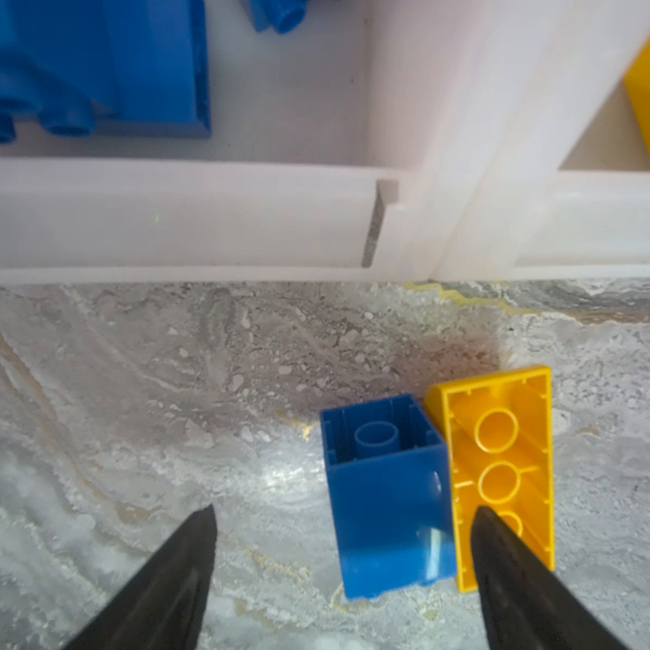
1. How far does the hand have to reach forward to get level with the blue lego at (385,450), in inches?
Roughly 0.4 in
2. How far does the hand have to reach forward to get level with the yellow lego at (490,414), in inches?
Roughly 0.8 in
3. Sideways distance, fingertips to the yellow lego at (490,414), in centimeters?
Right 4.2 cm
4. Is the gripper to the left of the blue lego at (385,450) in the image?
Yes
